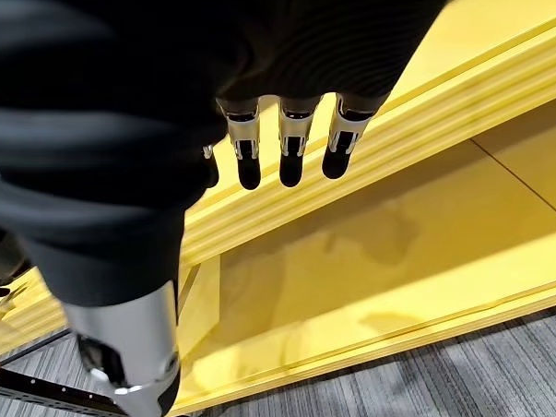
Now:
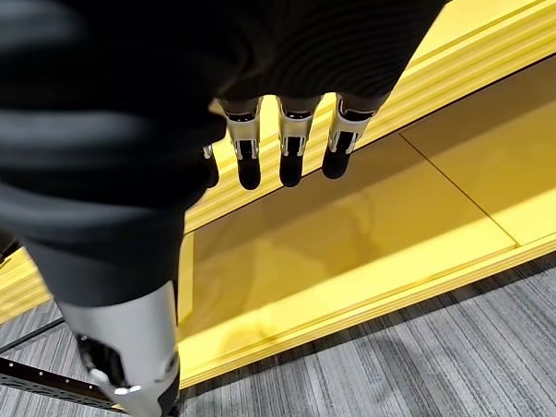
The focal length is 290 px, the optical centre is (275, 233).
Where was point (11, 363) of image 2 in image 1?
[33, 380]
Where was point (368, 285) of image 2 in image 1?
[419, 306]
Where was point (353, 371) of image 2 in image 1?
[397, 398]
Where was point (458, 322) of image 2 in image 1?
[525, 347]
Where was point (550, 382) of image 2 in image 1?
out of view
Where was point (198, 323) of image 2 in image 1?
[223, 337]
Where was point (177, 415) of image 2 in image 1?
out of view
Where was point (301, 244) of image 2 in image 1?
[337, 253]
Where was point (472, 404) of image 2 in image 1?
out of view
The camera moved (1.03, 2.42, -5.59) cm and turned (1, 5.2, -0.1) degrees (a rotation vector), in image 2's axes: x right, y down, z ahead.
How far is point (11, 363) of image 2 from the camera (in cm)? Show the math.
Match in image 1: (33, 380)
Lens distortion: small
With the camera's turn undone = (33, 380) rotated by (-1, -5.2, 0.1) degrees = (-18, 399)
Shift in y = 399 - 363 = 36 px
Pixels from centre = 399 - 233 = 166 px
Depth = (focal length * move down - pixels from centre * move ahead) / shift = (290 * 2.42 - 166 * (-5.59)) / 36 = (701.8 - (-927.94)) / 36 = 1629.74 / 36 = 45.3 cm
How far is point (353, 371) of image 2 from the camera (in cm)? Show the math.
Match in image 1: (397, 398)
Lens distortion: small
With the camera's turn undone = (397, 398) rotated by (-1, -5.2, 0.1) degrees = (368, 399)
Shift in y = 399 - 371 = 28 px
Pixels from centre = 399 - 233 = 166 px
Depth = (focal length * move down - pixels from centre * move ahead) / shift = (290 * 2.42 - 166 * (-5.59)) / 28 = (701.8 - (-927.94)) / 28 = 1629.74 / 28 = 58.2 cm
